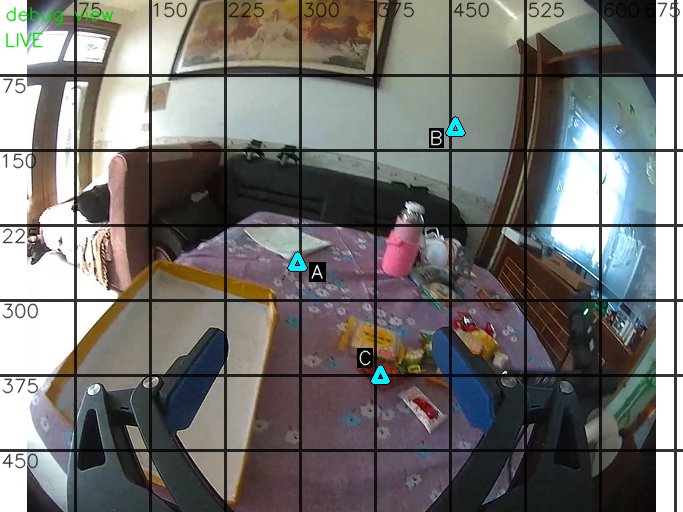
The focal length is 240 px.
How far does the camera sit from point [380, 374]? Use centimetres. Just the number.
28.6

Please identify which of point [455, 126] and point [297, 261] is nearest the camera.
point [297, 261]

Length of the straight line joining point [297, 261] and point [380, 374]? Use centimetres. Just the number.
35.1

